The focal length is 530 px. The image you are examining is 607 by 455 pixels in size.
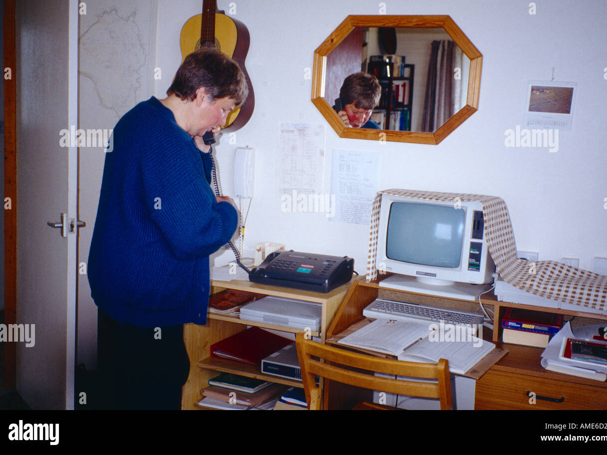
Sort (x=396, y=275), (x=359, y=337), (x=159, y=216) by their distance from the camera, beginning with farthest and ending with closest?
(x=396, y=275) > (x=359, y=337) > (x=159, y=216)

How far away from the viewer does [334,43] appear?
240 cm

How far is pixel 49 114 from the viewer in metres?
2.24

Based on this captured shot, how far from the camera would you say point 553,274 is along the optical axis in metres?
1.91

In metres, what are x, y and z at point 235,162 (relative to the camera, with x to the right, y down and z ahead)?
(-0.33, -0.32, 2.58)

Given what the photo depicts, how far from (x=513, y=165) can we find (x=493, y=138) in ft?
0.45

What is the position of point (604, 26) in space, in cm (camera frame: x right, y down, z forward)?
(113, -76, 200)

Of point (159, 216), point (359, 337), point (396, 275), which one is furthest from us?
point (396, 275)

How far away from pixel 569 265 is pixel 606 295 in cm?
28

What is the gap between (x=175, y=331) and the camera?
1.73 metres

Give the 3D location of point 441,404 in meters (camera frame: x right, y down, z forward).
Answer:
(0.36, 0.47, 1.40)

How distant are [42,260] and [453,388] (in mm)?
1897

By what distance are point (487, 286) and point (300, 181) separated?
3.21ft

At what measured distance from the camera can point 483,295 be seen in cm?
201

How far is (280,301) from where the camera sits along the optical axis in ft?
7.39

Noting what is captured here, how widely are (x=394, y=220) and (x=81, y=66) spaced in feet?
5.71

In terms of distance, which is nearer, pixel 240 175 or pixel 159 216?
pixel 159 216

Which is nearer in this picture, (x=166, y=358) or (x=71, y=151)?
(x=166, y=358)

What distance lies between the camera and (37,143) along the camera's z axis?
2384mm

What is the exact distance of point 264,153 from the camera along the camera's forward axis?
2607mm

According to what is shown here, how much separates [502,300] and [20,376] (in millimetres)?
2377

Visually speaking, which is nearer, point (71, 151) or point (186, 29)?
point (71, 151)

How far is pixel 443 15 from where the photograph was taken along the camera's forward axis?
2204 millimetres
